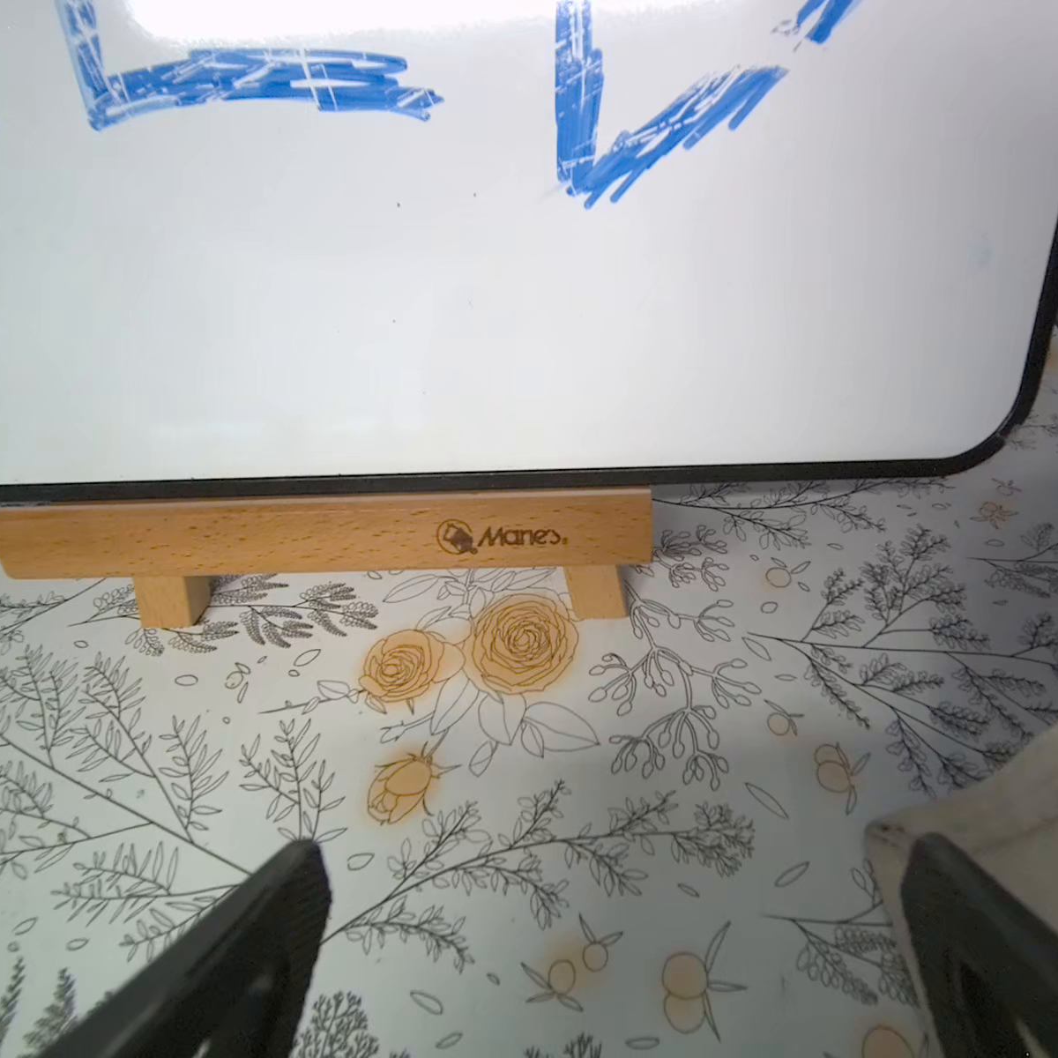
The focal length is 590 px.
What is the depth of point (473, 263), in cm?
16.2
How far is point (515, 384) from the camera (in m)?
0.174
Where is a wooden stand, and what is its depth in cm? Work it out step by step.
Position in the image: (174, 545)
Opposite edges: (5, 569), (651, 552)
Span in the image = √((651 − 5)² + (569 − 552)²) = 646 px
Physical span ≈ 18.9 cm
Depth = focal length × physical span ÷ span in the image = 590 × 18.9 ÷ 646 = 17.3 cm
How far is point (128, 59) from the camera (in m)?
0.145
